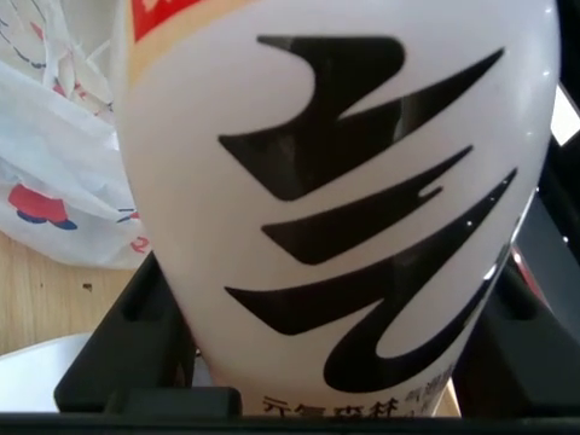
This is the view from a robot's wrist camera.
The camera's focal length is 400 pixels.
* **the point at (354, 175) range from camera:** 53 mm
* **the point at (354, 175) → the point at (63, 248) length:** 174 mm
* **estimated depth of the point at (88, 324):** 195 mm
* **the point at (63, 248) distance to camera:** 182 mm
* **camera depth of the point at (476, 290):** 67 mm
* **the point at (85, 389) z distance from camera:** 64 mm
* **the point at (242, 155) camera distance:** 53 mm
